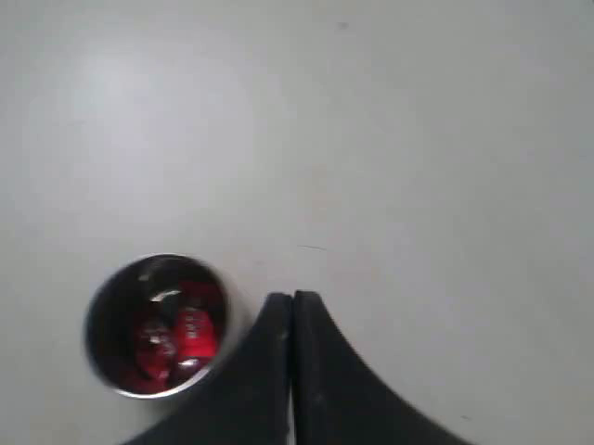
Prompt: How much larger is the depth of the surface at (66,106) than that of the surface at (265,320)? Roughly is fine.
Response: 226 millimetres

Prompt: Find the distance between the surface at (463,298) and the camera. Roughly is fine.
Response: 296 millimetres

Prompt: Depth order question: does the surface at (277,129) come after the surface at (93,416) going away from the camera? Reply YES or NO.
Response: YES

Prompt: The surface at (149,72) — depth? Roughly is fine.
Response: 334 millimetres

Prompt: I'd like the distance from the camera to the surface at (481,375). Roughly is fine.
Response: 284 millimetres

